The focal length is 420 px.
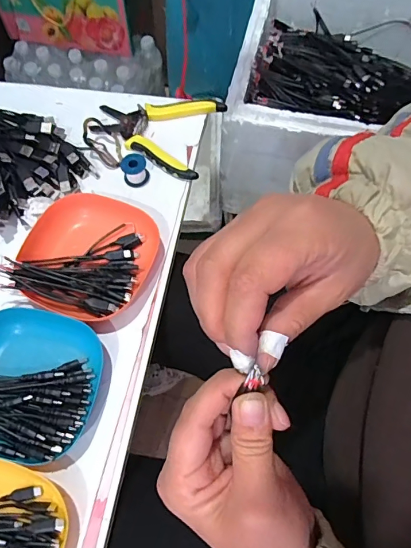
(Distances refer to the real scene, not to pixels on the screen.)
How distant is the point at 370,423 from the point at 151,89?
1.01 m

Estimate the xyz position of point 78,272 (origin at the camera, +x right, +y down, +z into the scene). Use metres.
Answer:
(-0.135, -0.001, 0.431)

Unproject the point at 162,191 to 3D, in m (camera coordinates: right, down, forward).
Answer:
(-0.054, -0.096, 0.501)

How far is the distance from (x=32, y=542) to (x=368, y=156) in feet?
1.25

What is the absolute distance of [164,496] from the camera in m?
0.21

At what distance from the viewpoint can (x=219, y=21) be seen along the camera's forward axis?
81.3cm

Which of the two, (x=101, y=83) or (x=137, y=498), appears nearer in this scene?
(x=137, y=498)

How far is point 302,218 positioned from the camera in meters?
0.20

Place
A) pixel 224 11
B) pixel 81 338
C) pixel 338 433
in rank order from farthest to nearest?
pixel 224 11
pixel 81 338
pixel 338 433

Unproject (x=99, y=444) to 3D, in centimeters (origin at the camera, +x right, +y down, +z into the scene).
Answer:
(-10.0, 16.1, 37.6)

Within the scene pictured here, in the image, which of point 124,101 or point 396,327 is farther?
point 124,101

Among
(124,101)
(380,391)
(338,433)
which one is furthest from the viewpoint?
(124,101)

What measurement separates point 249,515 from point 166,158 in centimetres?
40.5

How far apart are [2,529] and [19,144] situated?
39.6 cm

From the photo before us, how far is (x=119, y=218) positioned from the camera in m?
0.46

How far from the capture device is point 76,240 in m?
0.46

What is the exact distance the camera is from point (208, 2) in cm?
78.1

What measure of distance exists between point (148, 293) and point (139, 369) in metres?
0.08

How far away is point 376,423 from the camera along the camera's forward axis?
0.902 feet

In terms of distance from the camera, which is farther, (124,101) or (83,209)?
(124,101)

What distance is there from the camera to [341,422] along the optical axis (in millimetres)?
327

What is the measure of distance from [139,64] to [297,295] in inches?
36.88

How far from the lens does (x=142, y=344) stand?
1.360ft
